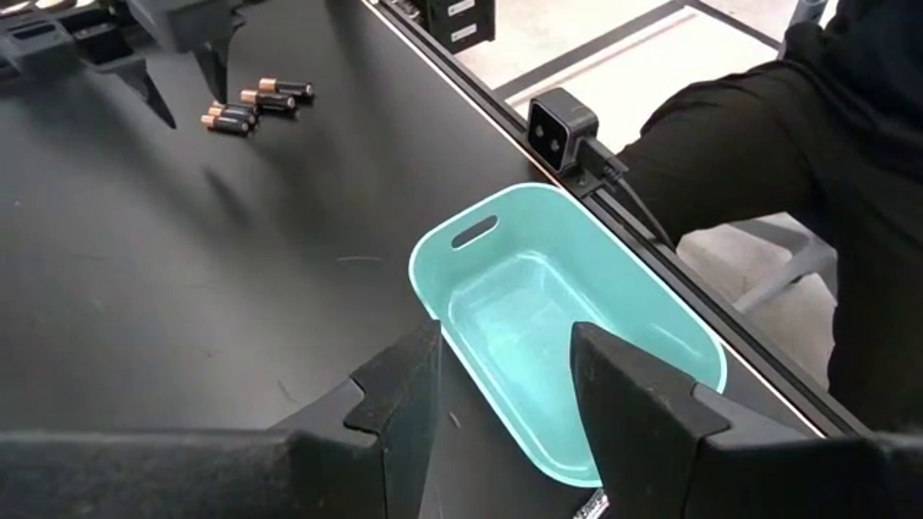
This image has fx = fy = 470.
Question: How far does the teal tray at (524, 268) sit to either side of the jaws? Roughly is fine.
Answer: 3 cm to the right

Question: If we only count the gripper's forward direction, how far is the teal tray from the fingertips? Roughly is fine.
Answer: ~20 cm

